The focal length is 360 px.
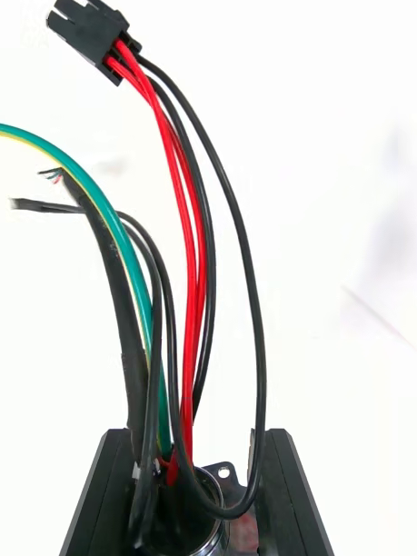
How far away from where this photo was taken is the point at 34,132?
0.177 meters

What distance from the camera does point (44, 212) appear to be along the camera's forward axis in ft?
0.579

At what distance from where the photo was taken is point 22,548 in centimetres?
17.6

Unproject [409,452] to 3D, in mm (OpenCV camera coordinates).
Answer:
(104, 91, 183)

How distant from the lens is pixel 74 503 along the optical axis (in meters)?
0.177

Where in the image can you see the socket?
(196, 527)

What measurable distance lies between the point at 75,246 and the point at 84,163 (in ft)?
0.138

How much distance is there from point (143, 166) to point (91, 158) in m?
0.026

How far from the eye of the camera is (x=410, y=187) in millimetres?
184

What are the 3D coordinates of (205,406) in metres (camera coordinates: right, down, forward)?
(-0.001, 0.065, 0.180)

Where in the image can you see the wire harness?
(192, 290)

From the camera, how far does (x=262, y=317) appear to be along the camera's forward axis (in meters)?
0.181

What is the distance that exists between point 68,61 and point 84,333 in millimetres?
138

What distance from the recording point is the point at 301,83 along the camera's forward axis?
7.16 inches

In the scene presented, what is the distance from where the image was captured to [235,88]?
181 millimetres

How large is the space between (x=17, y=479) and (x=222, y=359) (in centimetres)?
11.9
